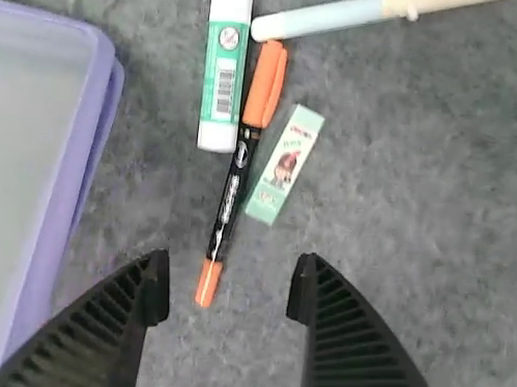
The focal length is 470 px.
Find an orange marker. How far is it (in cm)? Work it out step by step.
Position in the image: (270, 66)
Opposite edges: (204, 306), (279, 43)
Size in the image = √((279 − 204)² + (306 − 43)²) = 273 px
Real size ≈ 14.2 cm
Depth = focal length × real size ÷ size in the image = 470 × 14.2 ÷ 273 = 24.4 cm
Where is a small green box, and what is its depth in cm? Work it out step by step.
Position in the image: (298, 138)
Opposite edges: (256, 219), (312, 110)
Size in the image = √((312 − 256)² + (219 − 110)²) = 123 px
Real size ≈ 6.1 cm
Depth = focal length × real size ÷ size in the image = 470 × 6.1 ÷ 123 = 23.3 cm
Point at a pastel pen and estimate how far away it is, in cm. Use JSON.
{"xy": [409, 3], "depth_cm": 22.6}
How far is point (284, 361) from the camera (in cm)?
26.8
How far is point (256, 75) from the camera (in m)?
0.23
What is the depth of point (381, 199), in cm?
25.0
